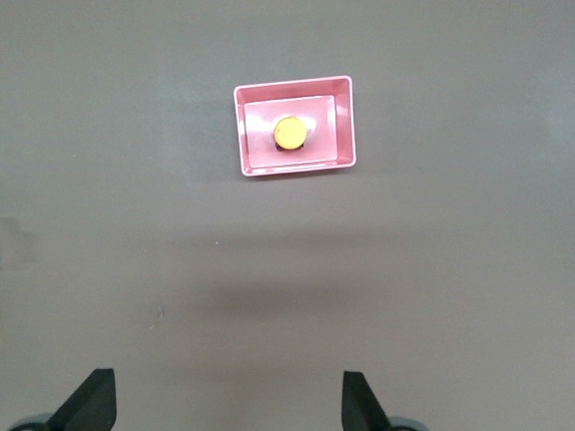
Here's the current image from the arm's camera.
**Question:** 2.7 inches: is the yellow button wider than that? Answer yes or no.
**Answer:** No

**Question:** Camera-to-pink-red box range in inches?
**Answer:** 18.6 inches

